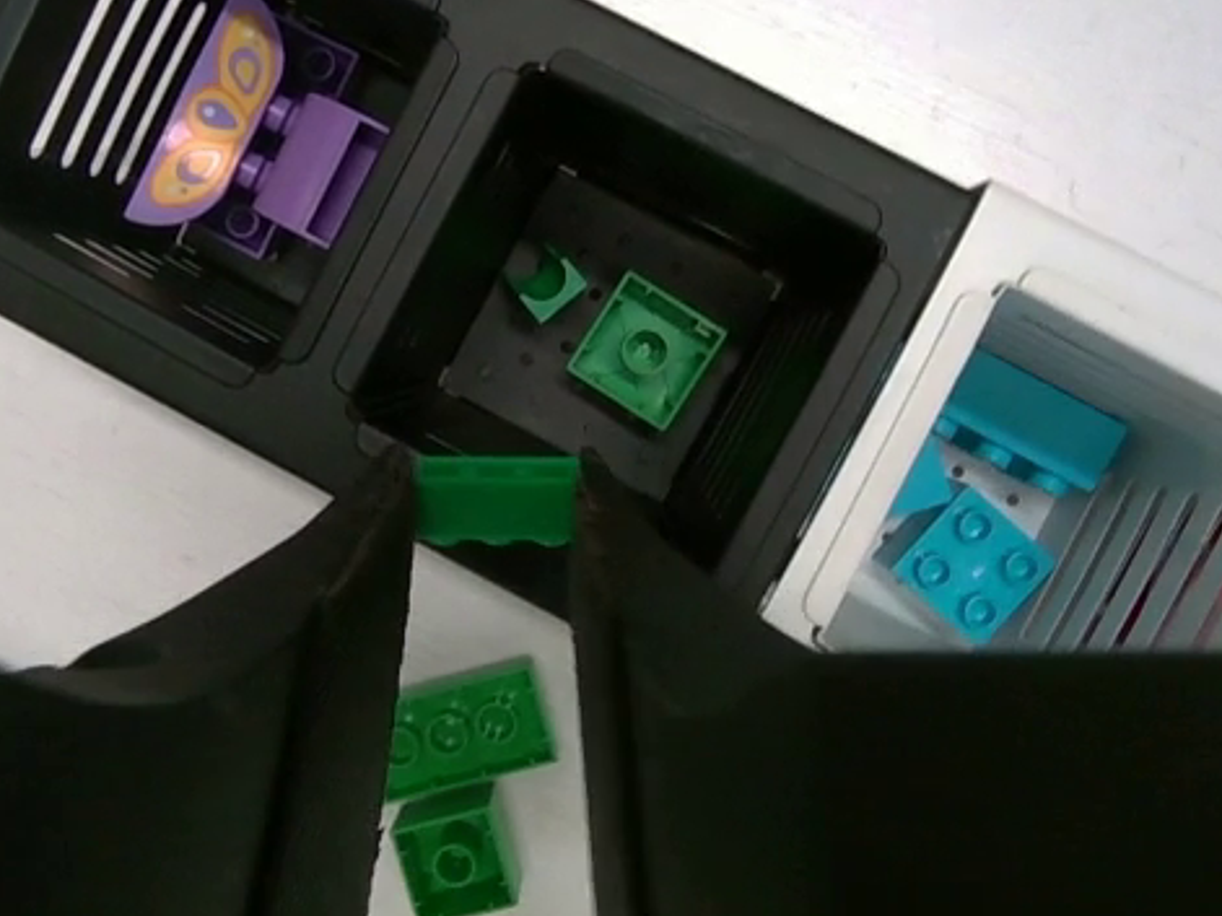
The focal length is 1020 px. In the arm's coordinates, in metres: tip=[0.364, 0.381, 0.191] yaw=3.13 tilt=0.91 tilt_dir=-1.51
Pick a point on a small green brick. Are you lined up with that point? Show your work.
Small green brick: pixel (457, 855)
Where the gripper would land, going straight down: (492, 470)
Error right in the picture ≈ -0.029 m
Error up in the picture ≈ -0.132 m
Picture right, in the arm's axes = (cos(yaw), sin(yaw)) = (cos(3.13), sin(3.13)) = (-1.000, 0.012)
Picture up, in the arm's axes = (-sin(yaw), cos(yaw)) = (-0.012, -1.000)
Move = error right · picture right + error up · picture up = -0.029 · (-1.000, 0.012) + (-0.132) · (-0.012, -1.000) = (0.031, 0.132) m
Target = tip + move = (0.364, 0.381) + (0.031, 0.132) = (0.395, 0.513) m
Distance to move = √(0.031² + 0.132²) = 0.136 m
Lined up (within 0.02 m)? 0.136 ≥ 0.02, so no
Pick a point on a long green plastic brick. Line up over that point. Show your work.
Long green plastic brick: pixel (473, 725)
Where the gripper would land, going straight down: (492, 470)
Error right in the picture ≈ -0.027 m
Error up in the picture ≈ -0.095 m
Picture right, in the arm's axes = (cos(yaw), sin(yaw)) = (cos(3.13), sin(3.13)) = (-1.000, 0.012)
Picture up, in the arm's axes = (-sin(yaw), cos(yaw)) = (-0.012, -1.000)
Move = error right · picture right + error up · picture up = -0.027 · (-1.000, 0.012) + (-0.095) · (-0.012, -1.000) = (0.028, 0.095) m
Target = tip + move = (0.364, 0.381) + (0.028, 0.095) = (0.392, 0.476) m
Distance to move = √(0.028² + 0.095²) = 0.099 m
Already lined up (within 0.02 m)? 0.099 ≥ 0.02, so no
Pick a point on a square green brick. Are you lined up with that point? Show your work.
Square green brick: pixel (647, 349)
Where the gripper would land, going straight down: (492, 470)
Error right in the picture ≈ 0.025 m
Error up in the picture ≈ 0.022 m
Picture right, in the arm's axes = (cos(yaw), sin(yaw)) = (cos(3.13), sin(3.13)) = (-1.000, 0.012)
Picture up, in the arm's axes = (-sin(yaw), cos(yaw)) = (-0.012, -1.000)
Move = error right · picture right + error up · picture up = 0.025 · (-1.000, 0.012) + 0.022 · (-0.012, -1.000) = (-0.025, -0.022) m
Target = tip + move = (0.364, 0.381) + (-0.025, -0.022) = (0.339, 0.359) m
Distance to move = √((-0.025)² + (-0.022)²) = 0.033 m
Lined up (within 0.02 m)? 0.033 ≥ 0.02, so no
